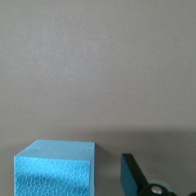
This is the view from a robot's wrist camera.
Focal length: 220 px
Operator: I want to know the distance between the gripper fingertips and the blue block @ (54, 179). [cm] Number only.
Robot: 1.5
